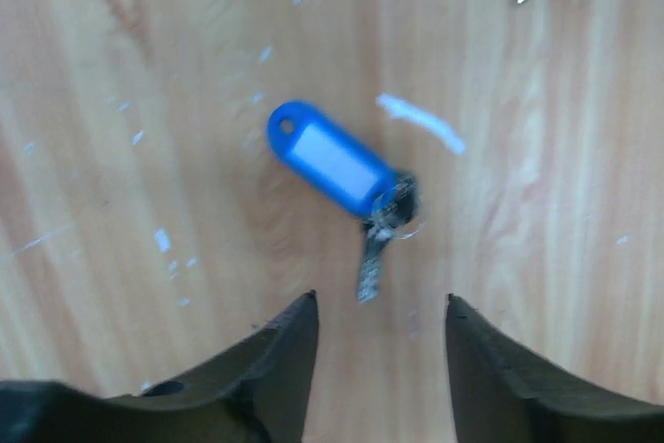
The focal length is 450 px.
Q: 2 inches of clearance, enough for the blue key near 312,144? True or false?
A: True
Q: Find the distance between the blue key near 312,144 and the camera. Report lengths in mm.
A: ~146 millimeters
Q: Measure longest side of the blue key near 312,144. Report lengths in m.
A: ~0.05 meters
